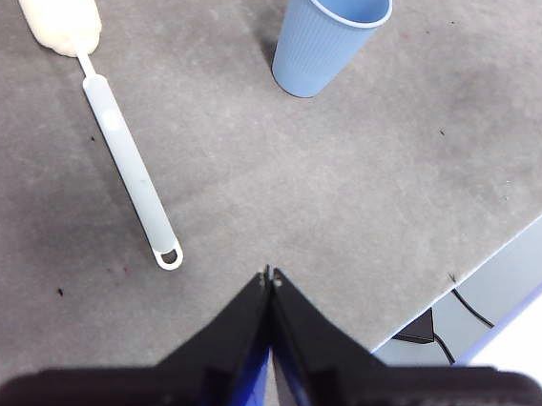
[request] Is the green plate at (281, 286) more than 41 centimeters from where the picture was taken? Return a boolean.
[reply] No green plate in view, so I can't say.
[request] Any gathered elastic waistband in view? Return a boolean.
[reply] False
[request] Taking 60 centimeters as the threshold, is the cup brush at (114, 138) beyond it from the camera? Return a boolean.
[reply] False
